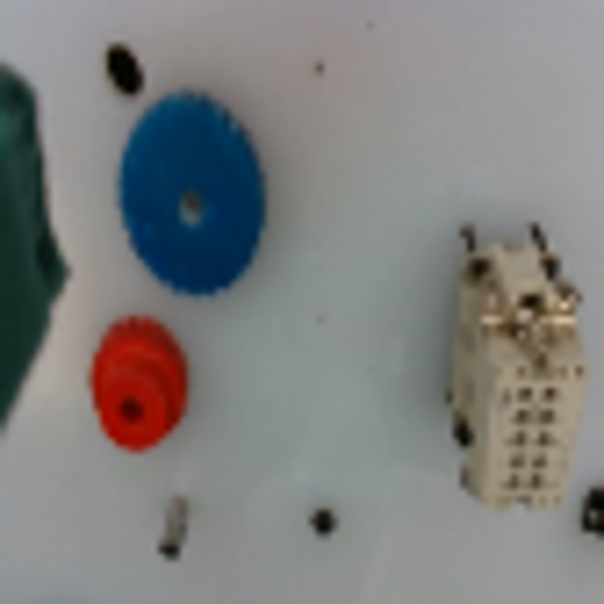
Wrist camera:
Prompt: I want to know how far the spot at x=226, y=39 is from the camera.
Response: 29 centimeters

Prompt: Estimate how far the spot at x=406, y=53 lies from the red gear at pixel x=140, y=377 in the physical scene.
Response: 25 centimeters

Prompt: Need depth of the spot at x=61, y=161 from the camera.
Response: 33 centimeters

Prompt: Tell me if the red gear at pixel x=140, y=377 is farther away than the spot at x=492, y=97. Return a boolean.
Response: true

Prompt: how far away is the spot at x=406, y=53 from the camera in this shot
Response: 28 centimeters

